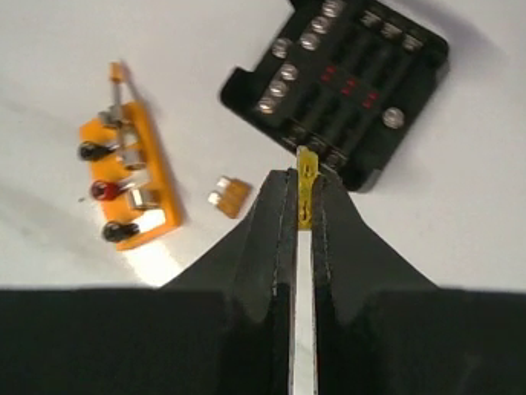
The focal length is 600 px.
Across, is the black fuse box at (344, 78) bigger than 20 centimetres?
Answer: No
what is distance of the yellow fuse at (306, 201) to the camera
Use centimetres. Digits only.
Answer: 12.2
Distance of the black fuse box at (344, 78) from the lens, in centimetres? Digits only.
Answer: 29.8
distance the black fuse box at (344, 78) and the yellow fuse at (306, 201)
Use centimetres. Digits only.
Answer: 18.0
